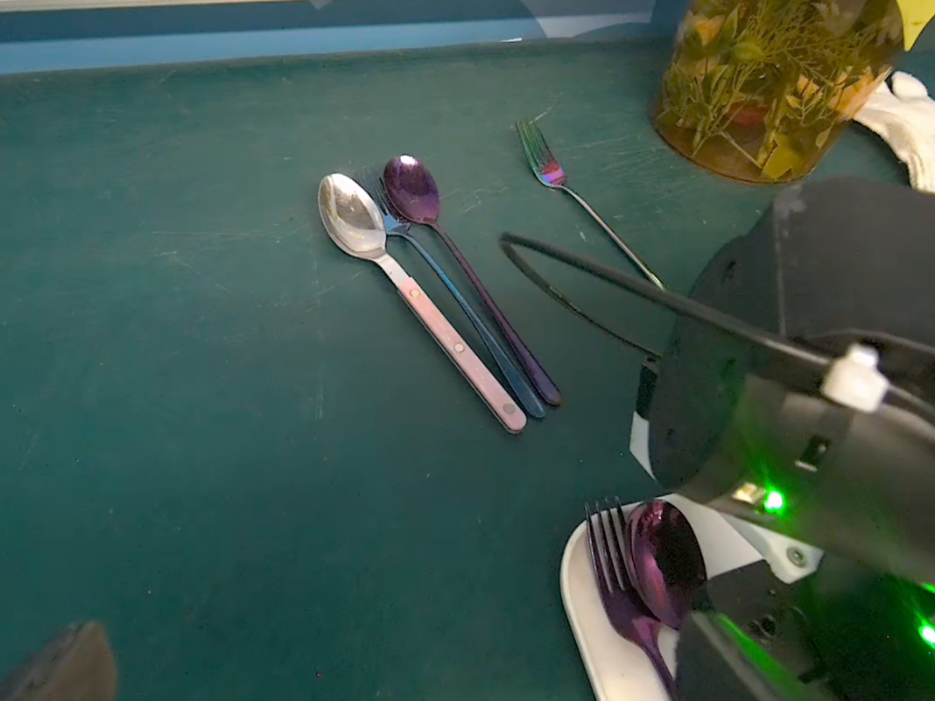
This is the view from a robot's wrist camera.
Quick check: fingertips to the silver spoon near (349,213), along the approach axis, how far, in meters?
About 0.306 meters
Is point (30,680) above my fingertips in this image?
No
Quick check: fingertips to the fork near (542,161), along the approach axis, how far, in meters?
About 0.387 meters
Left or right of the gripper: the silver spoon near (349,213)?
Left
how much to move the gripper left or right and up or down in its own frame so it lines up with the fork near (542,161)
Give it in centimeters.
Right: 11.5 centimeters, then down: 3.8 centimeters
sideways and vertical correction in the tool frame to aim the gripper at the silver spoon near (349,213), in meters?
Left: 0.030 meters, then down: 0.048 meters
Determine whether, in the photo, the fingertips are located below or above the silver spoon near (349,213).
Below
